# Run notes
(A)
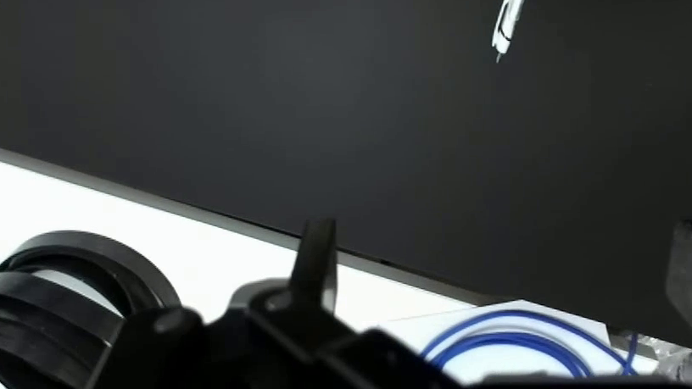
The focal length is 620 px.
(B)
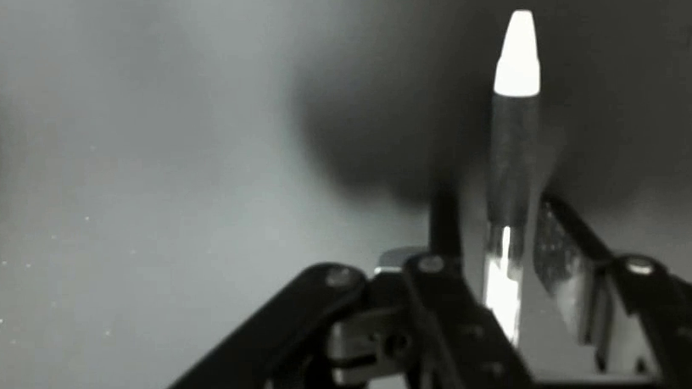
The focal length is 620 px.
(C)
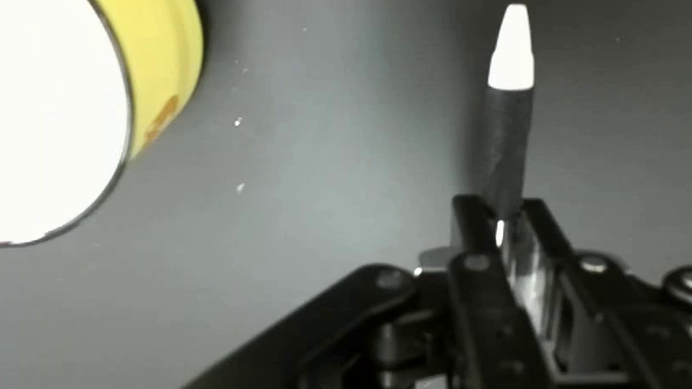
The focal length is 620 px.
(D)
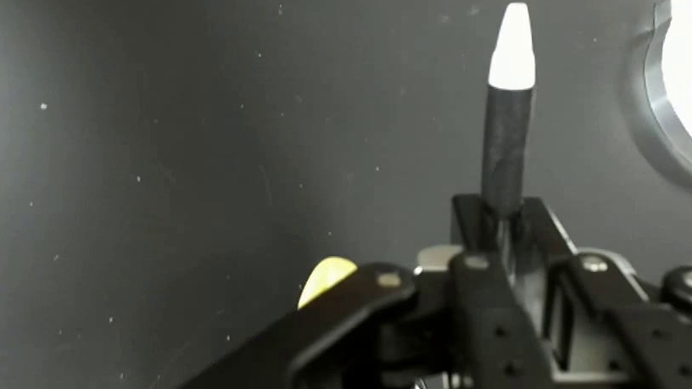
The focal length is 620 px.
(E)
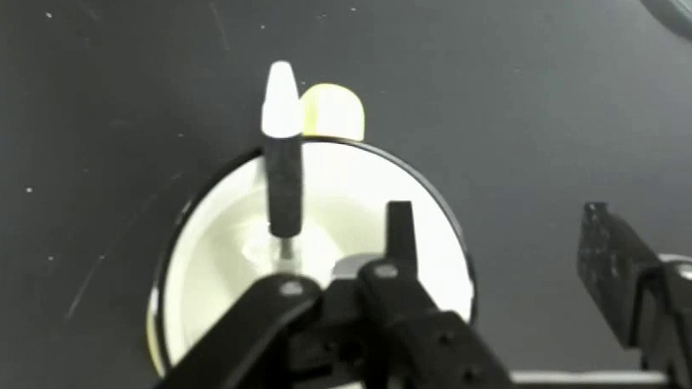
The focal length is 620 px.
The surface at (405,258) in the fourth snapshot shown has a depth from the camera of 36.8 cm.
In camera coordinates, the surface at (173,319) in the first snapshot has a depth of 11.1 cm.
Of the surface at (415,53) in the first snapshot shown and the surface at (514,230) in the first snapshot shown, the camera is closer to the surface at (415,53) in the first snapshot shown.
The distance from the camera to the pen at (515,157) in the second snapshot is 16.3 cm.
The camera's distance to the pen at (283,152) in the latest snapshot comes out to 16.6 cm.
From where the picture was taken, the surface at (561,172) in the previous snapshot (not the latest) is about 42.1 cm away.
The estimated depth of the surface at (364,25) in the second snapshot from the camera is 15.3 cm.
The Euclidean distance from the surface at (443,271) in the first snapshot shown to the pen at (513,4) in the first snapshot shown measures 26.7 cm.
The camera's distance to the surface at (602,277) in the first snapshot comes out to 58.5 cm.
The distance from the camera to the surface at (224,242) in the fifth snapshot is 17.1 cm.
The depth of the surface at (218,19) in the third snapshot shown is 23.8 cm.
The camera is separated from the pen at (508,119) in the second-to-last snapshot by 15.7 cm.
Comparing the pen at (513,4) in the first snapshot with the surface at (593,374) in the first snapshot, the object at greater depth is the surface at (593,374) in the first snapshot.
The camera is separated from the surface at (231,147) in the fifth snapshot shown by 26.9 cm.
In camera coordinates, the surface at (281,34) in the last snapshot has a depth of 29.1 cm.
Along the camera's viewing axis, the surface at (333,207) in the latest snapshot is 18.7 cm out.
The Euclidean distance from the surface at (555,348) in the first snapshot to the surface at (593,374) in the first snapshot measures 5.5 cm.
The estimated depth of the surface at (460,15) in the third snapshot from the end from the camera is 23.2 cm.
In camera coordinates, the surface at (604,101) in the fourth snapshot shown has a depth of 45.3 cm.
